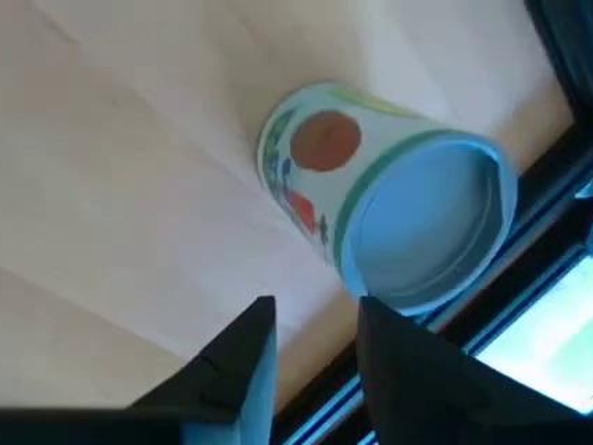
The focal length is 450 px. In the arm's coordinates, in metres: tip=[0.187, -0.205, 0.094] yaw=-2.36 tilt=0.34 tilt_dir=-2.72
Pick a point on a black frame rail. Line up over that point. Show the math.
Black frame rail: pixel (581, 125)
Where the gripper would land: (216, 180)
Gap right in the image ≈ 0.212 m
Gap up in the image ≈ 0.012 m
Image right, in the arm's axes = (cos(yaw), sin(yaw)) = (cos(-2.36), sin(-2.36)) = (-0.710, -0.704)
Image up, in the arm's axes = (-sin(yaw), cos(yaw)) = (0.704, -0.710)
Move = gap right × image right + gap up × image up = 0.212 × (-0.710, -0.704) + 0.012 × (0.704, -0.710) = (-0.142, -0.158) m
New position = tip + move = (0.187, -0.205) + (-0.142, -0.158) = (0.045, -0.363) m
Distance to move = √((-0.142)² + (-0.158)²) = 0.212 m
Lined up before the move (within 0.02 m)? 0.212 ≥ 0.02, so no
